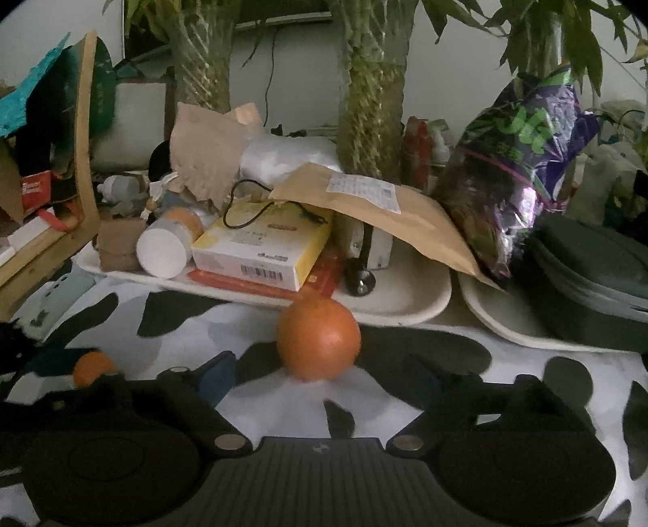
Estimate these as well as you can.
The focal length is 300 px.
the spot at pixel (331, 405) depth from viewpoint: 16.6 centimeters
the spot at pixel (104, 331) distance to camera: 19.6 centimeters
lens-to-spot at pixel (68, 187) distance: 53.4 centimeters
